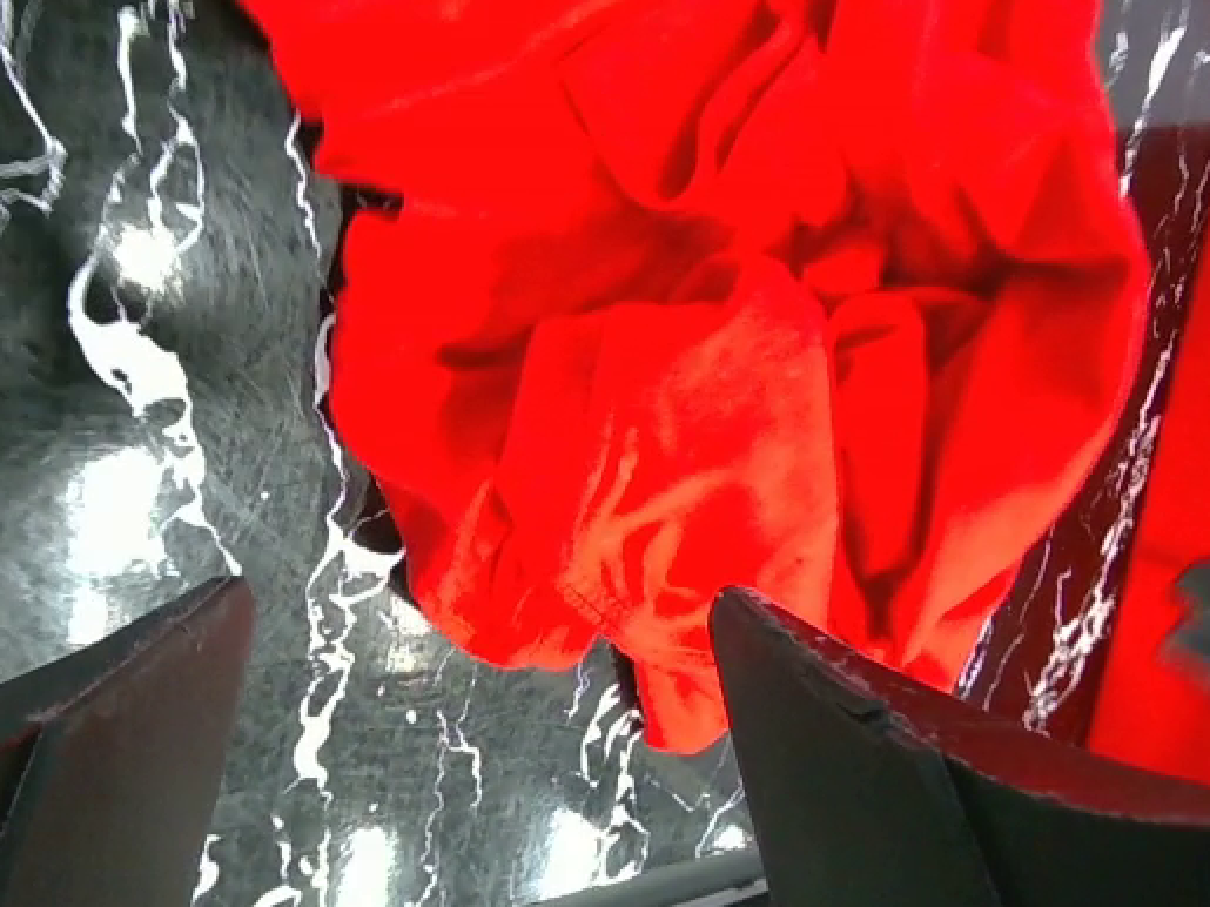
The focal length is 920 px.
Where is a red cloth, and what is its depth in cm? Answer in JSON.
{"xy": [753, 287], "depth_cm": 20.4}
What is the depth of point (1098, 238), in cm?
23.0
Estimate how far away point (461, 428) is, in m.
0.221
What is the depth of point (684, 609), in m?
0.225
